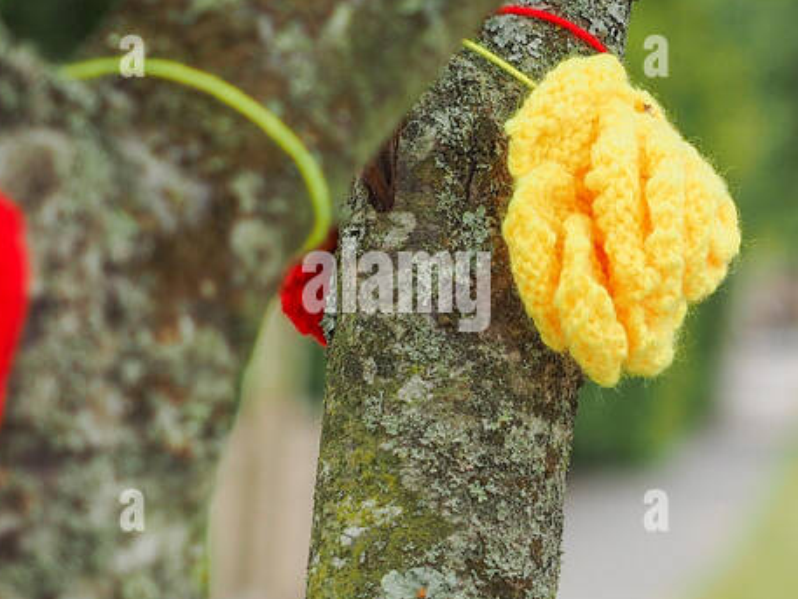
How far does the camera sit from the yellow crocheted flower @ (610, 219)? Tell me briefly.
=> The yellow crocheted flower @ (610, 219) has a depth from the camera of 66.4 centimetres.
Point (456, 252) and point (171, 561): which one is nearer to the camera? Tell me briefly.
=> Of point (456, 252) and point (171, 561), the shallower in depth is point (171, 561).
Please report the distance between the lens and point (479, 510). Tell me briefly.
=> The camera sees point (479, 510) at a depth of 69.4 centimetres.
